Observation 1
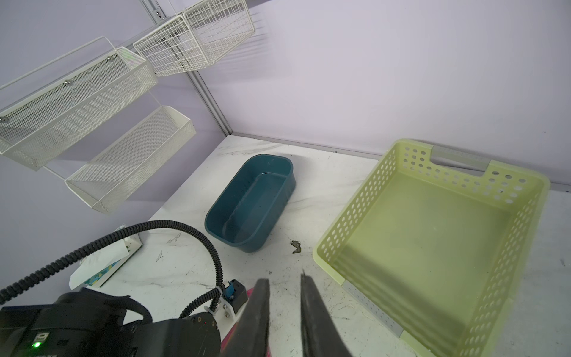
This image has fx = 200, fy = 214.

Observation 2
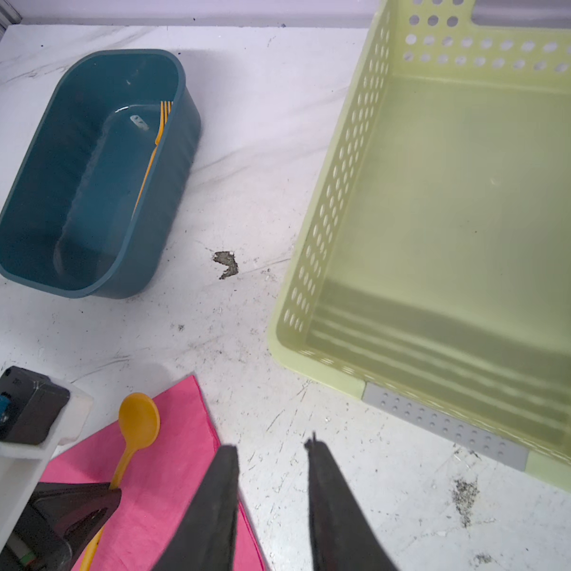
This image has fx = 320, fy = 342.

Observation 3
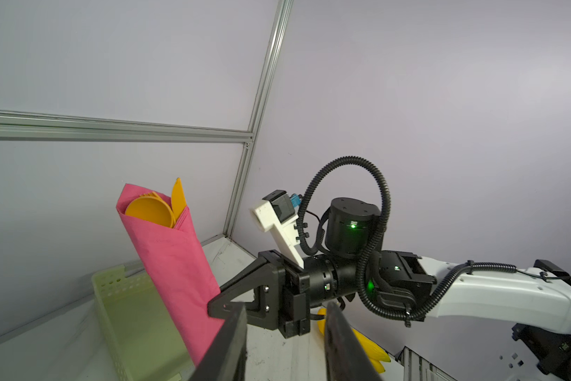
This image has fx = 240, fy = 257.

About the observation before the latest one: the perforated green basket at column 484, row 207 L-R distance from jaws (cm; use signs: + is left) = -18
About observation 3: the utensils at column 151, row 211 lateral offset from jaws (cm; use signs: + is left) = 13
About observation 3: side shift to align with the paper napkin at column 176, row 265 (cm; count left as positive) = 11
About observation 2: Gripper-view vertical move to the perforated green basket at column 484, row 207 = up
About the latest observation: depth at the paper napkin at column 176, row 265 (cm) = 24
